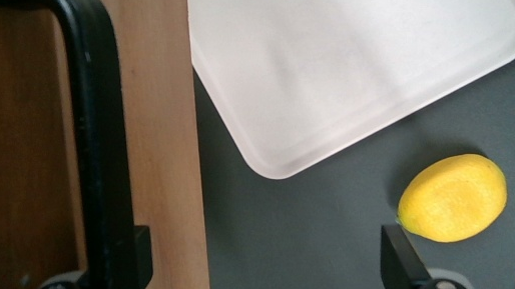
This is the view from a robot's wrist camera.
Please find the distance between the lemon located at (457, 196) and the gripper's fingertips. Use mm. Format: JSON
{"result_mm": 188}
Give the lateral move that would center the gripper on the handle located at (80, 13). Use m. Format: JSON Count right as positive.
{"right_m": -0.045}
